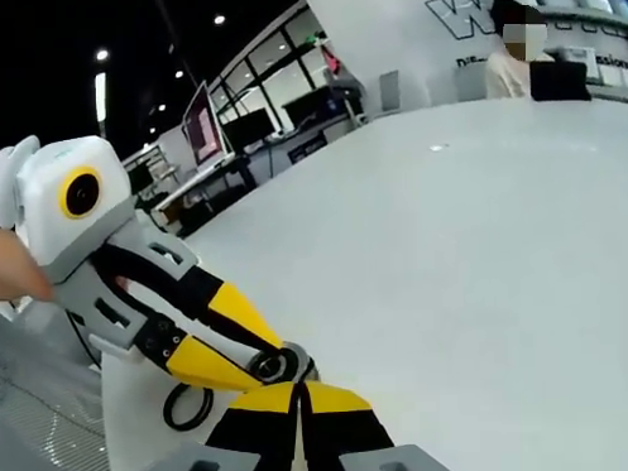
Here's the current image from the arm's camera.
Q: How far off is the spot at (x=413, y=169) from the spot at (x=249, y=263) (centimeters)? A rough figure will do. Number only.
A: 26
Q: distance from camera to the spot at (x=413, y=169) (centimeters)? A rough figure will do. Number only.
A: 37
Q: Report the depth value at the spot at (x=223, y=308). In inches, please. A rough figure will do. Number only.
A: 5
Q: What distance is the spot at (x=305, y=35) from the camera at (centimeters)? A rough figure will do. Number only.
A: 285
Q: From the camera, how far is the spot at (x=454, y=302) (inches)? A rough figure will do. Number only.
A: 6
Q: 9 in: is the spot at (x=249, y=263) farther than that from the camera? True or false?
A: True
